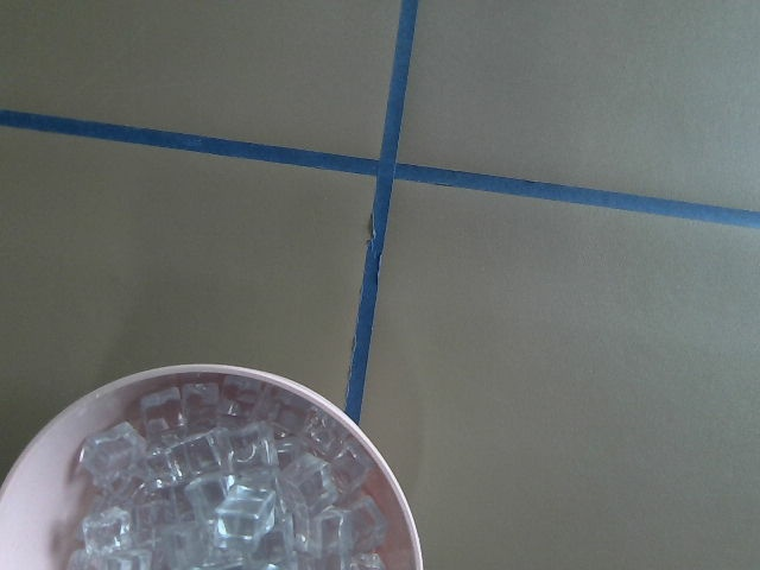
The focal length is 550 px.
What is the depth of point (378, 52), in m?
0.342
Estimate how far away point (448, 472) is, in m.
0.346
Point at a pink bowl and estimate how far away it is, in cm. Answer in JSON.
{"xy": [45, 492], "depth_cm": 27.7}
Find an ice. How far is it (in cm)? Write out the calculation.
Pixel: (107, 527)
Edges: (83, 535), (129, 525)
Size in pixels = √((129 − 83)² + (535 − 525)²) = 47 px
True size ≈ 2.4 cm
Distance from the camera = focal length × true size ÷ size in pixels = 550 × 2.4 ÷ 47 = 28.1 cm
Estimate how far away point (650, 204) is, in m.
0.343
